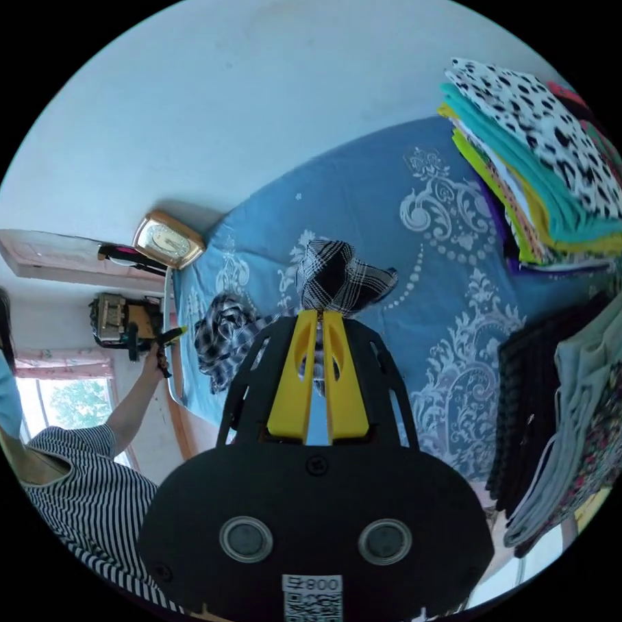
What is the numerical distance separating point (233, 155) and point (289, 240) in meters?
0.315

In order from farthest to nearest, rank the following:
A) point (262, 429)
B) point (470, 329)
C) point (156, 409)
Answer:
1. point (156, 409)
2. point (470, 329)
3. point (262, 429)

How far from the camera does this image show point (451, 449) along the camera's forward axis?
9.50 inches

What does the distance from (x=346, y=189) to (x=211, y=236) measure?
2.018 ft

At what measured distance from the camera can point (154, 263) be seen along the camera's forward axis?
911 mm

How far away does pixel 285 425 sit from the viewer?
5.9 cm

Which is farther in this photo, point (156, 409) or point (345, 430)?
point (156, 409)

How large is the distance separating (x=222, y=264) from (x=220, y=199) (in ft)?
0.812

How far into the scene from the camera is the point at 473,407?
236 mm

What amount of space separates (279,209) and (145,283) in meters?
1.769

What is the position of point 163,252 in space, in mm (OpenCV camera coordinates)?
(-739, -298, 775)

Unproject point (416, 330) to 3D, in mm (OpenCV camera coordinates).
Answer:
(189, 34, 311)

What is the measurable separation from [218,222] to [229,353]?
54.1 cm

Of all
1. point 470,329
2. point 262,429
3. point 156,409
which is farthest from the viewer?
point 156,409

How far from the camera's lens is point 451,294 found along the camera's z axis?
279mm

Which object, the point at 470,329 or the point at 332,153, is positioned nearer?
the point at 470,329

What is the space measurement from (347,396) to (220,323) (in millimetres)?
634

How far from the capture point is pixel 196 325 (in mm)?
756

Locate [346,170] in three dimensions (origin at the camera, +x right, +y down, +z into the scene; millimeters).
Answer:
(86, -351, 403)

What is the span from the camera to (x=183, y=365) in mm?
850

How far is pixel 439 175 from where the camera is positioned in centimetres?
28.6

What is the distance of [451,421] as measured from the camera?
0.253 metres
